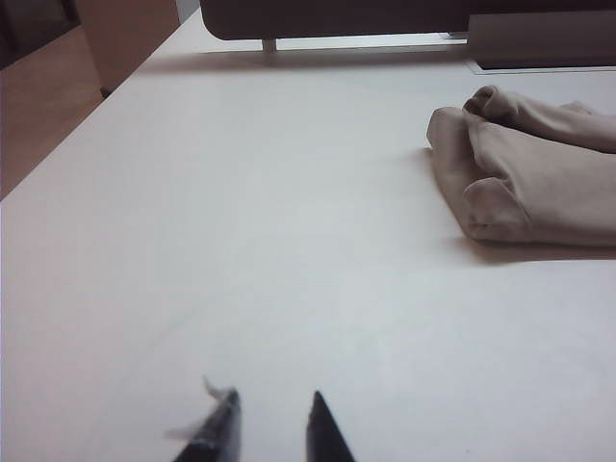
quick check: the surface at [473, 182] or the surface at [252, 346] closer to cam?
The surface at [252, 346], by the look of it.
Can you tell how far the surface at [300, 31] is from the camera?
It's roughly 686 mm from the lens.
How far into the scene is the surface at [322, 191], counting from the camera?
I'd say 383 mm.
